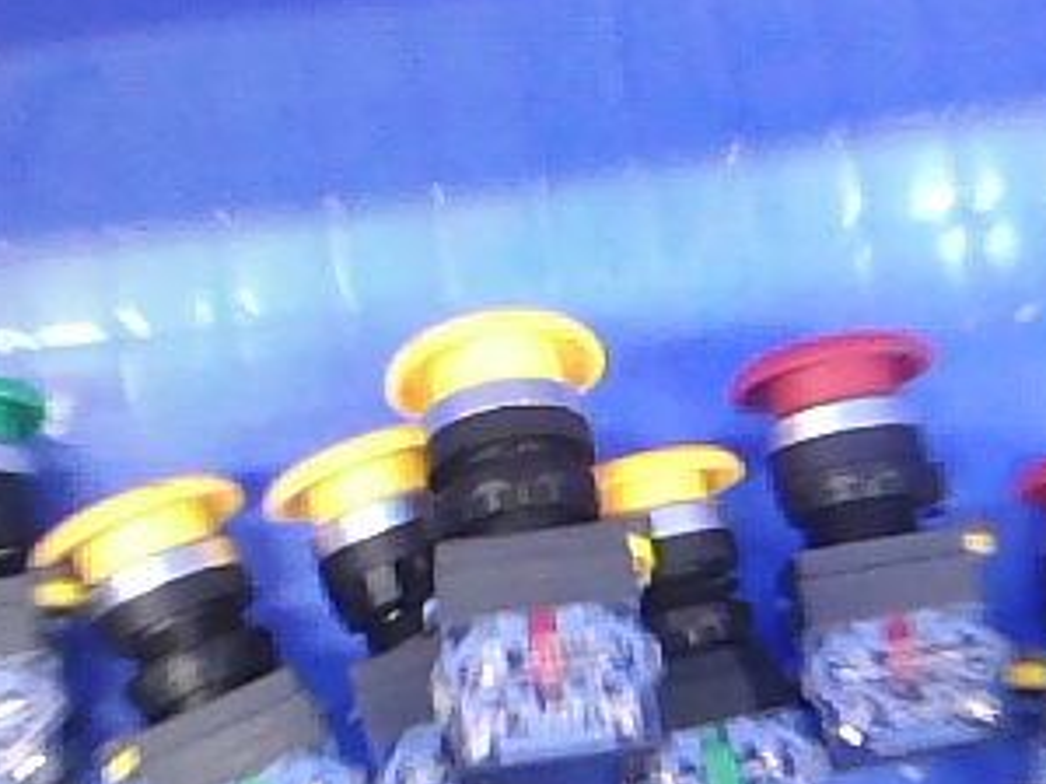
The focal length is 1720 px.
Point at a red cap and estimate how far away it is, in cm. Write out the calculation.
Pixel: (855, 362)
Endpoints: (731, 390), (934, 351)
Size in the image = sqrt((934 - 731)**2 + (390 - 351)**2) = 207 px
True size ~ 3.7 cm
Distance from the camera = focal length * true size / size in the image = 1720 * 3.7 / 207 = 30.7 cm
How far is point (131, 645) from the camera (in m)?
0.298
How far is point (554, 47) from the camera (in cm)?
35.8
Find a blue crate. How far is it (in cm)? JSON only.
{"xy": [138, 117], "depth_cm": 35.2}
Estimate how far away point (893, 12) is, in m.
0.361
